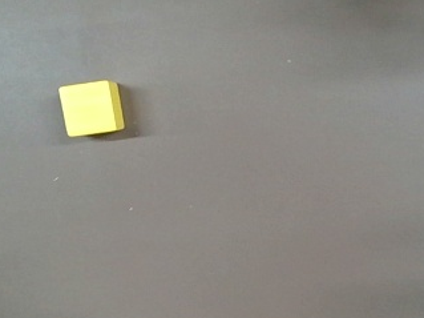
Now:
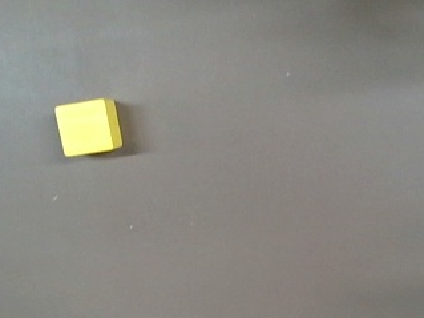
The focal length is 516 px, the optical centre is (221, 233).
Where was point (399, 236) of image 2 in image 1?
[394, 222]
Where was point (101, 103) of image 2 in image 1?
[105, 84]
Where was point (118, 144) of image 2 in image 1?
[121, 126]
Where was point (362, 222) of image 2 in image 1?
[358, 209]
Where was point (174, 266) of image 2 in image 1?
[173, 249]
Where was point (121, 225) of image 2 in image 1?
[121, 207]
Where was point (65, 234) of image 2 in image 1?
[65, 215]
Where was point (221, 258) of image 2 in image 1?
[219, 242]
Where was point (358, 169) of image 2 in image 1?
[356, 156]
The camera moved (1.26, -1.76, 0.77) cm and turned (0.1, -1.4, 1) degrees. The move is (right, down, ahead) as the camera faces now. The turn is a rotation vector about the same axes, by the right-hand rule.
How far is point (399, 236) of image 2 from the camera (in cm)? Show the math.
In image 1: (394, 222)
Lens distortion: small
Corrected for the turn = (394, 222) rotated by (-0.1, 1.4, -1) degrees = (408, 220)
Disparity in y = 220 − 236 = -16 px
Pixels from centre = 220 − 233 = -13 px
Depth = (focal length × move down − pixels from centre × move ahead) / disparity = (516 × (-1.76) − (-13) × 0.77) / (-16) = (-908.16 − (-10.01)) / (-16) = -898.15 / (-16) = 56.1 cm
